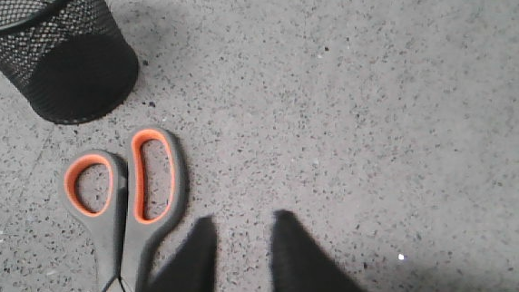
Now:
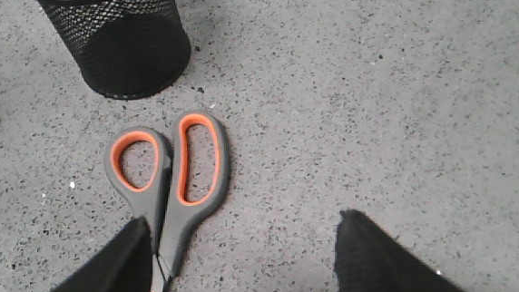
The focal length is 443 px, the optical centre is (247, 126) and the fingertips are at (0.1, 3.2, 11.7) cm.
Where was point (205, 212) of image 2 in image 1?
[165, 228]
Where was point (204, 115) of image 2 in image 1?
[156, 130]
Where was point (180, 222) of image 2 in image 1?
[139, 242]
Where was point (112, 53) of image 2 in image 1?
[54, 79]
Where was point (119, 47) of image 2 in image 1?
[60, 72]
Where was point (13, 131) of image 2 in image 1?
out of view
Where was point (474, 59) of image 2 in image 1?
[418, 39]
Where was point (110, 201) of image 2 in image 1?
[69, 230]
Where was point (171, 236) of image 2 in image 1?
[132, 257]
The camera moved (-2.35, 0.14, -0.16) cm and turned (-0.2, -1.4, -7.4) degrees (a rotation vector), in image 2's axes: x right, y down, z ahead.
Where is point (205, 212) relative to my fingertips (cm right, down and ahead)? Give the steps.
Match in image 1: (165, 228)
Lens distortion: small
With the camera's turn undone = (165, 228) rotated by (0.2, 1.4, 7.4) degrees = (164, 215)
Shift in x = 164 - 205 = -41 px
Pixels from centre = 164 - 247 = -83 px
Depth = (focal length * move right - pixels from centre * move ahead) / shift = (443 * (-2.35) - (-83) * (-0.16)) / (-41) = (-1041.05 - 13.28) / (-41) = -1054.33 / (-41) = 25.7 cm
Right of the camera = (x - centre x) * depth / focal length = (205 - 247) * 25.7 / 443 = -2.4 cm
Down from the camera = (y - centre y) * depth / focal length = (212 - 126) * 25.7 / 443 = 5.0 cm
Offset = (right, down, depth) - fingertips = (-2.4, 5.0, 25.7) - (0.1, 3.2, 11.7) = (-2.5, 1.8, 14.0) cm
Between the fingers? no
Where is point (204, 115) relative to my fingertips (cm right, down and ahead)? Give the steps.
Match in image 1: (156, 130)
Lens distortion: small
With the camera's turn undone = (156, 130) rotated by (0.2, 1.4, 7.4) degrees = (168, 117)
Shift in x = 168 - 204 = -36 px
Pixels from centre = 168 - 247 = -79 px
Depth = (focal length * move right - pixels from centre * move ahead) / shift = (443 * (-2.35) - (-79) * (-0.16)) / (-36) = (-1041.05 - 12.64) / (-36) = -1053.69 / (-36) = 29.3 cm
Right of the camera = (x - centre x) * depth / focal length = (204 - 247) * 29.3 / 443 = -2.8 cm
Down from the camera = (y - centre y) * depth / focal length = (115 - 126) * 29.3 / 443 = -0.7 cm
Offset = (right, down, depth) - fingertips = (-2.8, -0.7, 29.3) - (0.1, 3.2, 11.7) = (-2.9, -3.9, 17.6) cm
Between the fingers? no
